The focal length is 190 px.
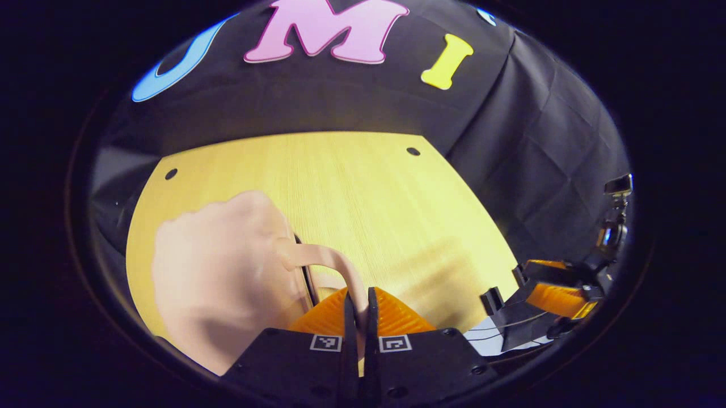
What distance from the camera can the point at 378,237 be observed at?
27.7 cm

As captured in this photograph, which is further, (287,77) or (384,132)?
(384,132)

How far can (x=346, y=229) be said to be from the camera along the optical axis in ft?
0.89

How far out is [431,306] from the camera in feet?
0.72

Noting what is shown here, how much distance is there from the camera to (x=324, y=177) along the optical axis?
327mm

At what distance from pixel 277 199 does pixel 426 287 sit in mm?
285

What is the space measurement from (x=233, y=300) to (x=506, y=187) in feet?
2.79

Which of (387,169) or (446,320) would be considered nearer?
(446,320)

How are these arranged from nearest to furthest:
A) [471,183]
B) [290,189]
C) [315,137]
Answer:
[290,189] < [315,137] < [471,183]

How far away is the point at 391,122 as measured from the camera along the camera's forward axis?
46.0cm

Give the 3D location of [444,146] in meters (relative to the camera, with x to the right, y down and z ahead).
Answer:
(0.303, -0.254, 0.583)

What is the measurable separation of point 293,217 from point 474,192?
0.70 m

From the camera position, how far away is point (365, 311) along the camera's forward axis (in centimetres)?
10.0

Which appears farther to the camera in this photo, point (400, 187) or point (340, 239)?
point (400, 187)

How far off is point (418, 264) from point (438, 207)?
0.15 meters

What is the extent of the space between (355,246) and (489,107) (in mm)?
620

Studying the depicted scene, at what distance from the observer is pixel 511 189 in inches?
20.88

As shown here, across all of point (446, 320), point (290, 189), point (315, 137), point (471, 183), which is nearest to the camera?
point (446, 320)

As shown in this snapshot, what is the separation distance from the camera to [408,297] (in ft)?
0.74

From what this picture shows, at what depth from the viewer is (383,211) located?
0.31 meters

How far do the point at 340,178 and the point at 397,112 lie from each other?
29.0 centimetres

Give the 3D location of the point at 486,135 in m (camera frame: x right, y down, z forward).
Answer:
(0.412, -0.271, 0.451)

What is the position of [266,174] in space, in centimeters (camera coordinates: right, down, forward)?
(-17.8, -7.0, 29.8)
